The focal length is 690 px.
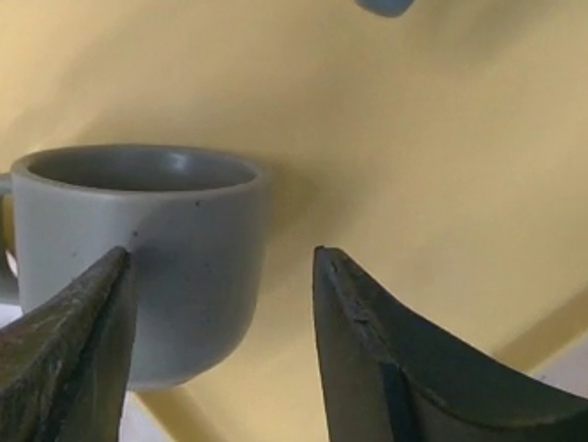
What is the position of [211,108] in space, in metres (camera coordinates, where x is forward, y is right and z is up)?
(0.208, -0.025, 0.034)

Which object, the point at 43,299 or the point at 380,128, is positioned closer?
the point at 43,299

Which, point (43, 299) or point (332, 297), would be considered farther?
point (43, 299)

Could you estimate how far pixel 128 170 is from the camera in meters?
0.199

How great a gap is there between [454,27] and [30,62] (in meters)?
0.129

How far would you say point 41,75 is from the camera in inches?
8.06

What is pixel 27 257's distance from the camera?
16.0 cm

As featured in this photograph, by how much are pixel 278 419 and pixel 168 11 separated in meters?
0.134

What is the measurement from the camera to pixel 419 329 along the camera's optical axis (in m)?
0.097

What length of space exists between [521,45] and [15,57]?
15.3 cm

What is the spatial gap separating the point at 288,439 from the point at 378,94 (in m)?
0.115

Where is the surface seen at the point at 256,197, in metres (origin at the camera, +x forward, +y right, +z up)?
(0.168, -0.009, 0.006)

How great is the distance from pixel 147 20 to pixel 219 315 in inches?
3.69

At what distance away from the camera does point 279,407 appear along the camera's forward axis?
230mm

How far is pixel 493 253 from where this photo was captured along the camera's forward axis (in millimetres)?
219

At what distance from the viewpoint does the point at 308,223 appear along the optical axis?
0.217 metres

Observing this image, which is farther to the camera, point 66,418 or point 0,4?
point 0,4

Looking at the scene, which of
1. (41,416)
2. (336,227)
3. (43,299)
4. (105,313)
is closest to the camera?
(41,416)

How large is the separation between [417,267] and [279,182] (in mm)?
50

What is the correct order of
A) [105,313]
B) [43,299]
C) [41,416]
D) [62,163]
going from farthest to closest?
1. [62,163]
2. [43,299]
3. [105,313]
4. [41,416]

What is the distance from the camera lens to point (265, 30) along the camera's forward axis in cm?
20.3

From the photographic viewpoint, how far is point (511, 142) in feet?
0.693

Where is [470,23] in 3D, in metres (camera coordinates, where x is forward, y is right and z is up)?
(0.203, 0.052, 0.058)
